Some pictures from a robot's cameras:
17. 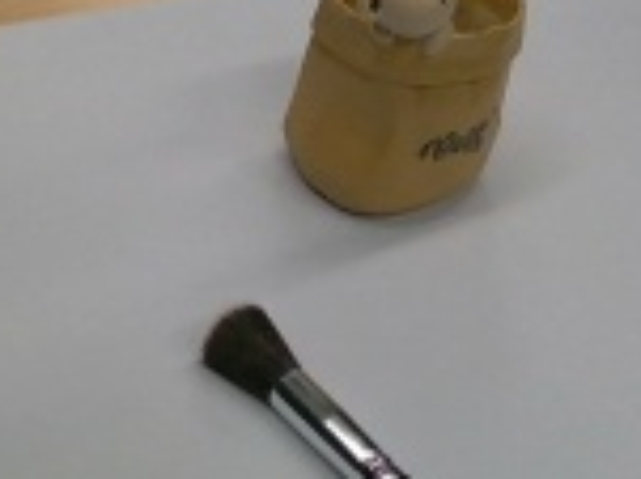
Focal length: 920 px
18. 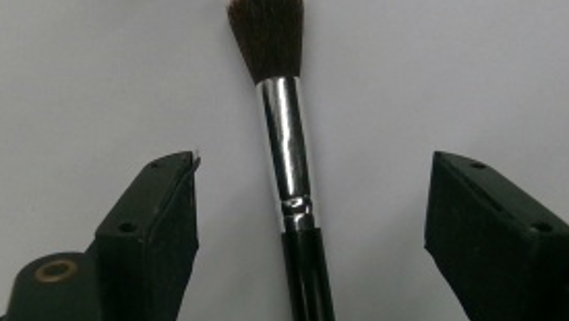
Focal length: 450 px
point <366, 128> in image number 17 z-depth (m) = 0.333
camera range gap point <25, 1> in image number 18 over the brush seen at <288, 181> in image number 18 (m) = 0.026
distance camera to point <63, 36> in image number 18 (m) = 0.152
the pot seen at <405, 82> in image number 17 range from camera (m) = 0.320
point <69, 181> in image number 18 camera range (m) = 0.144
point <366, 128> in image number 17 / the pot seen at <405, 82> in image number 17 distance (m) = 0.023
